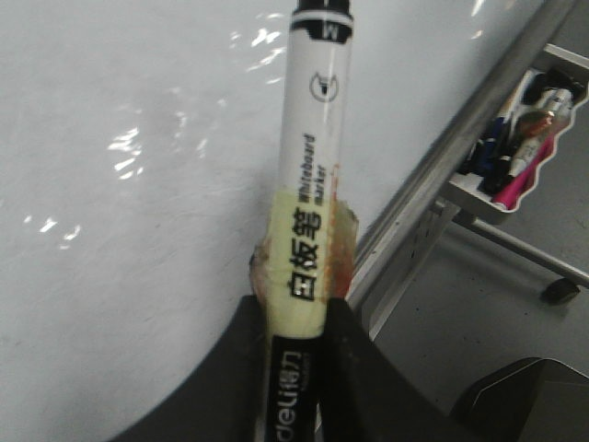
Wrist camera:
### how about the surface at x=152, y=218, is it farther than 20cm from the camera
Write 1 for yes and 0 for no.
0

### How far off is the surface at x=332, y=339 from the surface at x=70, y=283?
9.5cm.

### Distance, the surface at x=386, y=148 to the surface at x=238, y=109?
7.6cm.

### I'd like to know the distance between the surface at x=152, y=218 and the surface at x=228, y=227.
2.9cm.

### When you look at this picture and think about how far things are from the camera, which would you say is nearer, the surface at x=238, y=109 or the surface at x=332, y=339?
The surface at x=332, y=339.

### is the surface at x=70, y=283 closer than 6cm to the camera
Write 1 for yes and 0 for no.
0

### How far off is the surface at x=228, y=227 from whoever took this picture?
17.3cm.

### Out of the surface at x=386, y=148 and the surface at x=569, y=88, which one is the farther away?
The surface at x=569, y=88.

